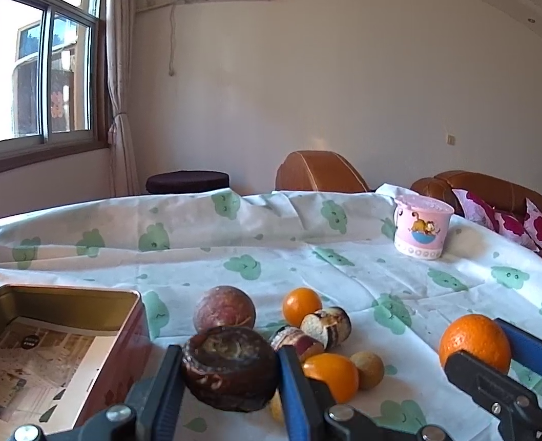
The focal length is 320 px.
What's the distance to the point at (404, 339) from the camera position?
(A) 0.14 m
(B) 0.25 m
B
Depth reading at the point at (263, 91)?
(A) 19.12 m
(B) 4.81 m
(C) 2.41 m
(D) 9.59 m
C
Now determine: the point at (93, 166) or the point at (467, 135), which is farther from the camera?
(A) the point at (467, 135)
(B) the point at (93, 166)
A
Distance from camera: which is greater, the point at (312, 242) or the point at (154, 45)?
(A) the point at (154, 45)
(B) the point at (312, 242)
A
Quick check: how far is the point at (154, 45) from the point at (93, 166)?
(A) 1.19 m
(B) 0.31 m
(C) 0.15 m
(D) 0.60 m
A
